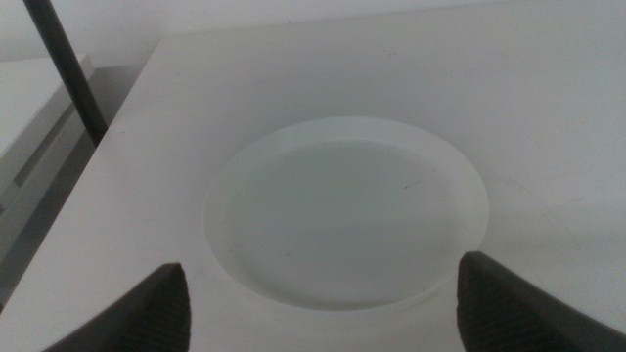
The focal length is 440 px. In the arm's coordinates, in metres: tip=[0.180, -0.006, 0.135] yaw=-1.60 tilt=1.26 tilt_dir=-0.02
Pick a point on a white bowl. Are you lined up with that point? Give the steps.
White bowl: at (348, 210)
Going straight down, the gripper lands: below the picture
Error right in the picture ~ 0.017 m
Error up in the picture ~ 0.151 m
Picture right, in the arm's axes = (cos(yaw), sin(yaw)) = (cos(-1.60), sin(-1.60)) = (-0.029, -1.000)
Picture up, in the arm's axes = (-sin(yaw), cos(yaw)) = (1.000, -0.029)
Move = error right * picture right + error up * picture up = 0.017 * (-0.029, -1.000) + 0.151 * (1.000, -0.029) = (0.151, -0.021) m
Target = tip + move = (0.180, -0.006) + (0.151, -0.021) = (0.331, -0.027) m
Distance to move = sqrt(0.151**2 + (-0.021)**2) = 0.152 m
Lined up (within 0.02 m)? 0.152 >= 0.02, so no
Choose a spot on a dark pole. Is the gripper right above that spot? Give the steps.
Dark pole: at (64, 68)
Going straight down, the gripper lands: below the picture
Error right in the picture ~ -0.220 m
Error up in the picture ~ 0.290 m
Picture right, in the arm's axes = (cos(yaw), sin(yaw)) = (cos(-1.60), sin(-1.60)) = (-0.029, -1.000)
Picture up, in the arm's axes = (-sin(yaw), cos(yaw)) = (1.000, -0.029)
Move = error right * picture right + error up * picture up = -0.220 * (-0.029, -1.000) + 0.290 * (1.000, -0.029) = (0.296, 0.212) m
Target = tip + move = (0.180, -0.006) + (0.296, 0.212) = (0.476, 0.206) m
Distance to move = sqrt(0.296**2 + 0.212**2) = 0.364 m
Lined up (within 0.02 m)? 0.364 >= 0.02, so no
